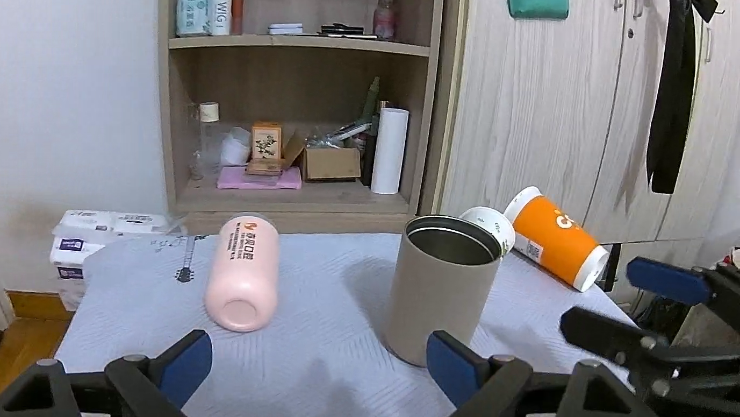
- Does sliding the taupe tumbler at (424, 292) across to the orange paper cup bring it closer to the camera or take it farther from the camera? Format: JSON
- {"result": "farther"}
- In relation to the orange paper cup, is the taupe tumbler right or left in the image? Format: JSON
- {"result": "left"}
